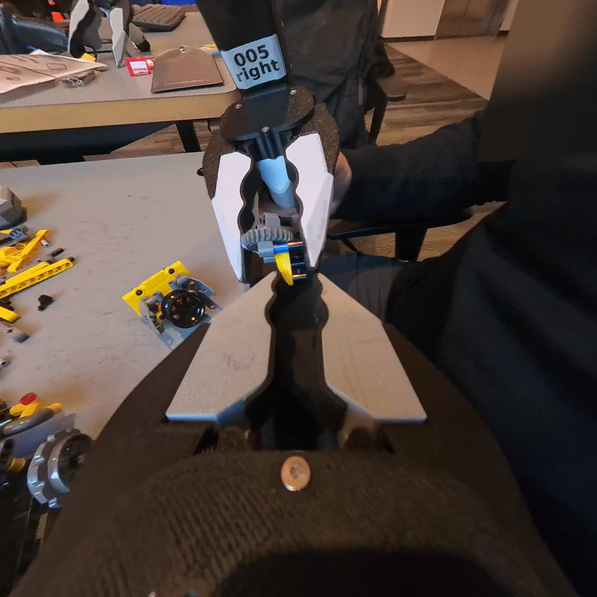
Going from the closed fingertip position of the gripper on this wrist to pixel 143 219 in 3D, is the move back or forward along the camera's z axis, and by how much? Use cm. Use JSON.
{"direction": "forward", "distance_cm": 17.8}

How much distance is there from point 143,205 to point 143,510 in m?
0.397

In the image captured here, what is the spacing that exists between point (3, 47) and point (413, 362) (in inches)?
37.33

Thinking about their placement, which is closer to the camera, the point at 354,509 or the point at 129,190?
the point at 354,509

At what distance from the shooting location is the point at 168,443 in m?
0.058

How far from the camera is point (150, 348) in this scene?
0.216 meters

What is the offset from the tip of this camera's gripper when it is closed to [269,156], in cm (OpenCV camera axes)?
(-2.2, -9.4, 4.0)

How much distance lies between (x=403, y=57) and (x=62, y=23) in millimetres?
4779

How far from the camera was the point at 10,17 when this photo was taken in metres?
0.490

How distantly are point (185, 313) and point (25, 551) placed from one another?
0.494 feet

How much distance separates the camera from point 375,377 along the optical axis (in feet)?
0.243

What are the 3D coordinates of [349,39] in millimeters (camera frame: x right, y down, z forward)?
(137, -689, 666)

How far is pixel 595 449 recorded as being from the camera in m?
0.127

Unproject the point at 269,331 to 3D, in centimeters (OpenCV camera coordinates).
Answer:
(-1.1, 1.2, 9.3)

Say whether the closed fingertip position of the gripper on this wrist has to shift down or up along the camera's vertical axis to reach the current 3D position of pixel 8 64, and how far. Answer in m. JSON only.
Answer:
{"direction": "up", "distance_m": 0.368}

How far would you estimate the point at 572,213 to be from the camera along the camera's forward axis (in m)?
0.151

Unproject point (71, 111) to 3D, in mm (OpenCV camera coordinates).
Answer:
(-345, -286, 382)

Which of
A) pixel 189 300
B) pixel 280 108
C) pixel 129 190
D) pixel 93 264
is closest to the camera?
pixel 280 108

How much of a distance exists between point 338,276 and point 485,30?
6.225 meters

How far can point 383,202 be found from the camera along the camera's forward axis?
1.014ft

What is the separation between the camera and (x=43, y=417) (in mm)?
159

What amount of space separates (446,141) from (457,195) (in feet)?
0.213

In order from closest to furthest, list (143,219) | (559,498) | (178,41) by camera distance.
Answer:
(559,498) → (143,219) → (178,41)

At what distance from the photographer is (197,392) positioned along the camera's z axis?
0.228ft

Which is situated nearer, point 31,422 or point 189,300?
point 31,422

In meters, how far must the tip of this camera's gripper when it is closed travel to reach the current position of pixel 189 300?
0.117

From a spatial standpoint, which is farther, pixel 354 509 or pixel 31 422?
pixel 31 422
